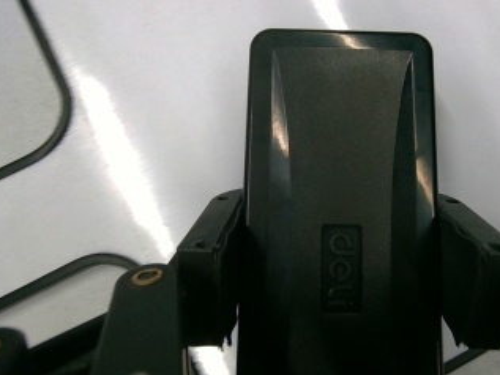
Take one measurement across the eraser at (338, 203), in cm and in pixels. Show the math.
Physical size ≈ 4.2 cm
Opposite edges: (245, 203), (437, 203)
Apparent size = 437 − 245 = 192 px
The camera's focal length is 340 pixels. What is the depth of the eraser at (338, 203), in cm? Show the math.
Distance from the camera = focal length × physical size / apparent size = 340 × 4.2 / 192 = 7.4 cm
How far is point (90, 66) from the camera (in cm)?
12.0
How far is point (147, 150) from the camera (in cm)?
11.6
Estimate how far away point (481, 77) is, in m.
0.121
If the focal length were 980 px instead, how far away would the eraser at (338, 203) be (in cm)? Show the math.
Distance from the camera = focal length × physical size / apparent size = 980 × 4.2 / 192 = 21.4 cm
